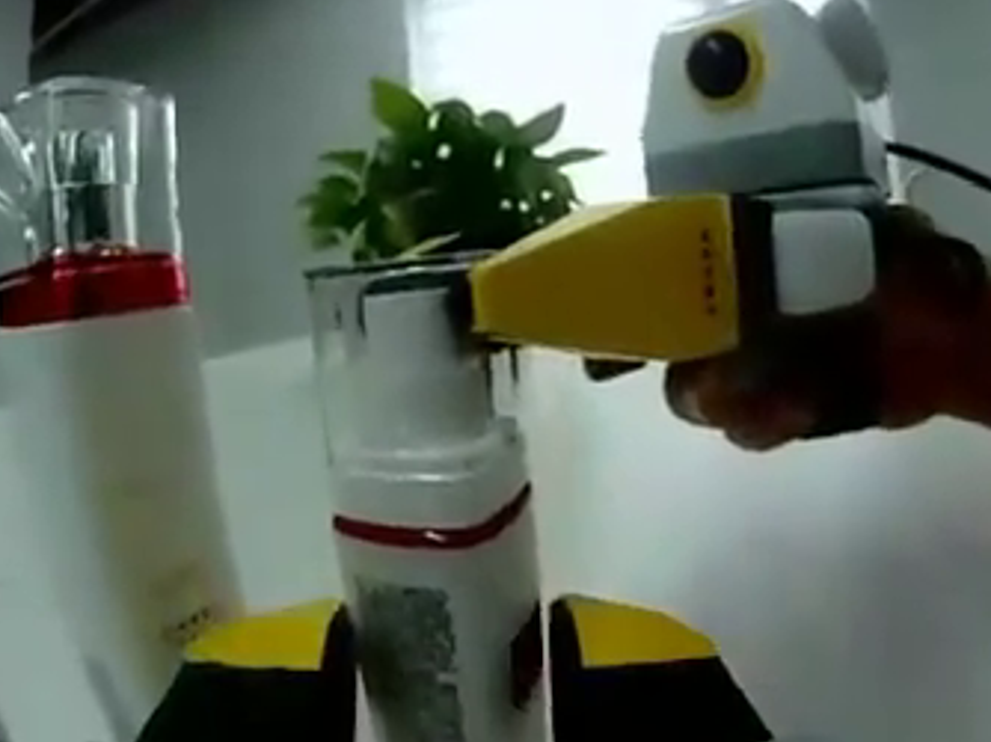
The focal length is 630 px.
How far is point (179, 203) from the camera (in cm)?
277.3
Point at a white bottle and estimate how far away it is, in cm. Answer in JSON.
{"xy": [99, 336], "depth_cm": 10.5}
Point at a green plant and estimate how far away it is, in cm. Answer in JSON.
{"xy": [449, 182], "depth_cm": 71.5}
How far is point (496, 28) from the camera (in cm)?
223.4
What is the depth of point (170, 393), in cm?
11.7
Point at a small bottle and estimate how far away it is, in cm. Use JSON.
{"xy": [434, 532], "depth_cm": 8.8}
